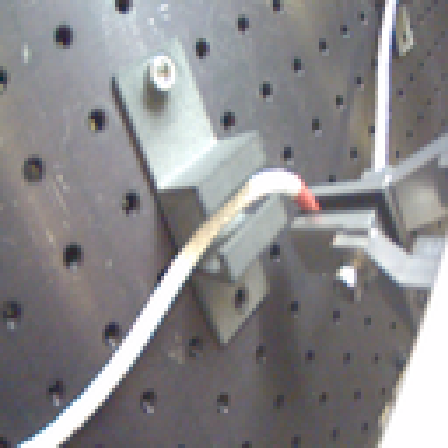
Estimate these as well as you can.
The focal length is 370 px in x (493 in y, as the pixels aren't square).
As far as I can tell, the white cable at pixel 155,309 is 12 cm from the camera.
